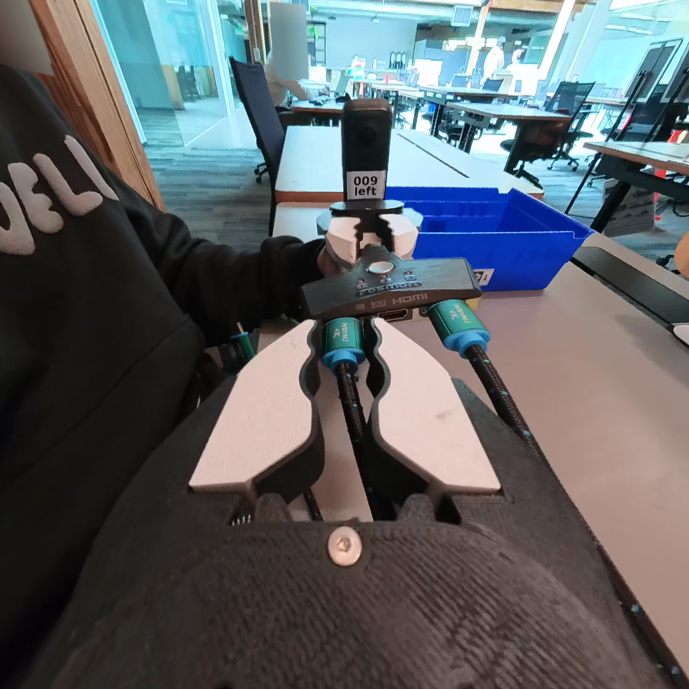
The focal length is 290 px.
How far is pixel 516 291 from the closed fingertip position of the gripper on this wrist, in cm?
44.6

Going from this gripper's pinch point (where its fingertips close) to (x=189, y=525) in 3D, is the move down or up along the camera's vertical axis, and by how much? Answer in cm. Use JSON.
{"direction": "down", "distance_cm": 4.3}

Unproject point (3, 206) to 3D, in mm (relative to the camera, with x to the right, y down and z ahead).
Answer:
(-247, -100, 209)

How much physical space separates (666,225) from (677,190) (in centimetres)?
204.5

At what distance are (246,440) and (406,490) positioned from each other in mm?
41

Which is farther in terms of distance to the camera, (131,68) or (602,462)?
(131,68)

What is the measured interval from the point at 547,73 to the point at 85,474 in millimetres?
7635

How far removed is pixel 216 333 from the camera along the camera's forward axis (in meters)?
0.38

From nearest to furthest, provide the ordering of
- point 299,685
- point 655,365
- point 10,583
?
1. point 299,685
2. point 10,583
3. point 655,365

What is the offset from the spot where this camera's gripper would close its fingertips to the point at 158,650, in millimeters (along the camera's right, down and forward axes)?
(-26, 50, -105)

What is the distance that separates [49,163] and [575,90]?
4656mm

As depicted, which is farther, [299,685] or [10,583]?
[10,583]

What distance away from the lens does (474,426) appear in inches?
3.05

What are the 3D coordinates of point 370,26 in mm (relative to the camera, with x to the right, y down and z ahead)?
(446, -5389, 4891)

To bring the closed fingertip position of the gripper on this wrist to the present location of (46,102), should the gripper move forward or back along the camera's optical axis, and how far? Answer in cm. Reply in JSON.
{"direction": "forward", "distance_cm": 11.4}

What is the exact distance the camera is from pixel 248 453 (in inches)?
2.76

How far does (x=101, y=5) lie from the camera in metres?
3.39

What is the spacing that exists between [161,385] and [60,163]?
20.9 cm

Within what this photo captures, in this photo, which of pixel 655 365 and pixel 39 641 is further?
pixel 655 365

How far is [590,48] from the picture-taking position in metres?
4.63

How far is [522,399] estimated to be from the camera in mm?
316

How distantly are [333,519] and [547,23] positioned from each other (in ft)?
26.28

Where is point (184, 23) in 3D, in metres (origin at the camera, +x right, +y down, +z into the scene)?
(-2.266, -4.560, 4.107)

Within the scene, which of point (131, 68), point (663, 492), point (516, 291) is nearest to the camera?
point (663, 492)

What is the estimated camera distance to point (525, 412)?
0.31 metres

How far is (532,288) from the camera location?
479mm

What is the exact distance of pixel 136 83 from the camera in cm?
388.9
